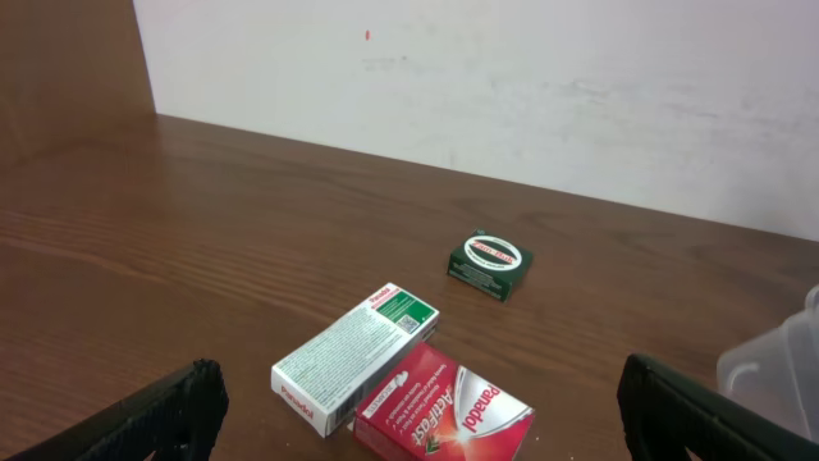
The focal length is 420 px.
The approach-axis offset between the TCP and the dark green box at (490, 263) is 26.2 centimetres.
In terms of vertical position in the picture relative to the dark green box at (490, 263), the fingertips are further down.
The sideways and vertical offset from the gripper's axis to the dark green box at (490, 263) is 7.2 centimetres to the right and 12.3 centimetres down.
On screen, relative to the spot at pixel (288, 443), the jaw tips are higher.
